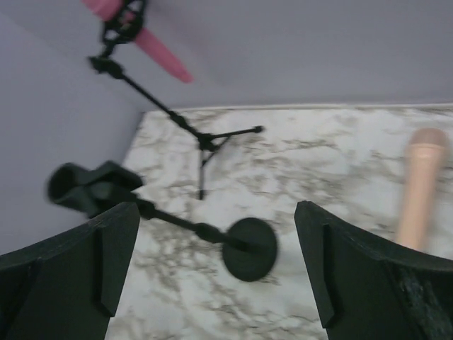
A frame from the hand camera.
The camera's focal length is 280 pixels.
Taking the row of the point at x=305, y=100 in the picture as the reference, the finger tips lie below it.
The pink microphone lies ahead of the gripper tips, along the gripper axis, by 37.1 centimetres.
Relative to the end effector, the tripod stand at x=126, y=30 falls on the left.
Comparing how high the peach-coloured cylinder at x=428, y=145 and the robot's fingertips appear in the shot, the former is higher.
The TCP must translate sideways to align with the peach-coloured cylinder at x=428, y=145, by 27.6 centimetres to the right.
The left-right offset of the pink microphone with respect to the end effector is 11.9 centimetres to the left.
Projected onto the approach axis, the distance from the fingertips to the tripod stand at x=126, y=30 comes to 33.4 centimetres.
